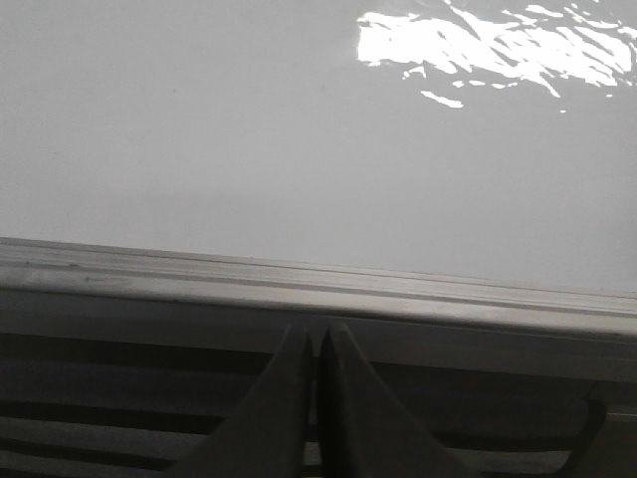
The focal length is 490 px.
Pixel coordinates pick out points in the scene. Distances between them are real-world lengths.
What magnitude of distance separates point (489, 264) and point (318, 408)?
4.73 inches

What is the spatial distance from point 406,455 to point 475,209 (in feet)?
0.514

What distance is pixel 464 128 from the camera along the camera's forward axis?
0.211 metres

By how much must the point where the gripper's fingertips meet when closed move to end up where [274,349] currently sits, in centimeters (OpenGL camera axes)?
(-1.8, -1.9, -8.0)

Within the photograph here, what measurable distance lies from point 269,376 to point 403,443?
0.091 ft

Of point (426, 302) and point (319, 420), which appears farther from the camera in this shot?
point (426, 302)

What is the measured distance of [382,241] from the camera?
206 mm

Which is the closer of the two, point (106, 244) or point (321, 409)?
point (321, 409)

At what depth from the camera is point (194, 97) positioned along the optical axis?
0.207 m

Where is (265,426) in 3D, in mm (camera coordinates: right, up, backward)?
(-8, -31, -73)

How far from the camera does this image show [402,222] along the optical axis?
0.679 ft

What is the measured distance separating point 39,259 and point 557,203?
0.700ft

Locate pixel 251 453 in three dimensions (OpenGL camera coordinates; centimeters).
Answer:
(-0.9, -3.1, -6.6)

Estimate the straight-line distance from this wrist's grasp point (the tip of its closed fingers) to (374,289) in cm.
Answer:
8.9

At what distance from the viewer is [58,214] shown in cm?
20.0

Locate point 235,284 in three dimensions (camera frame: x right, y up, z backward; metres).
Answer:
(-0.033, -0.026, -0.195)

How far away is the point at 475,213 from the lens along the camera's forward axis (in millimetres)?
208

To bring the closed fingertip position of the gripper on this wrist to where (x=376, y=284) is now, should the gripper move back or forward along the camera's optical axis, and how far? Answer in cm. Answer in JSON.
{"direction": "forward", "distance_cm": 8.6}

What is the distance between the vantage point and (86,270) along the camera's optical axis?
0.191 metres

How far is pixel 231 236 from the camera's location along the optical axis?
20.3 cm

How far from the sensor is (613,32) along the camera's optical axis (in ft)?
0.720

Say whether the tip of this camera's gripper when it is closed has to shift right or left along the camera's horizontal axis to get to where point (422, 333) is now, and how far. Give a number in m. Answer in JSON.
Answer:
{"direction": "right", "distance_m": 0.042}

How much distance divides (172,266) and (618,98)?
204 millimetres

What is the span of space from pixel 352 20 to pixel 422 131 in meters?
0.057

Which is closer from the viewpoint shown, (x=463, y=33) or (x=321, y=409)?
(x=321, y=409)
